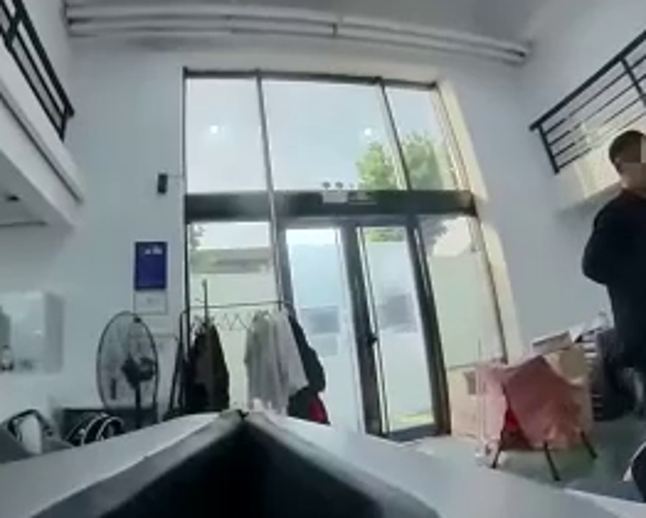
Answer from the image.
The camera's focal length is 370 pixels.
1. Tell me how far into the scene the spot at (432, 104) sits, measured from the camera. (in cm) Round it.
approx. 510 cm
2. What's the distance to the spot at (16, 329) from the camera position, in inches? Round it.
approx. 95 in
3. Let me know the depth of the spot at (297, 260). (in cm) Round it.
approx. 395 cm
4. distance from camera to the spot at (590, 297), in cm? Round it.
approx. 452 cm
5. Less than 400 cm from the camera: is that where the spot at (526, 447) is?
yes
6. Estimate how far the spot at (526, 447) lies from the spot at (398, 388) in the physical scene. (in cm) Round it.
approx. 143 cm
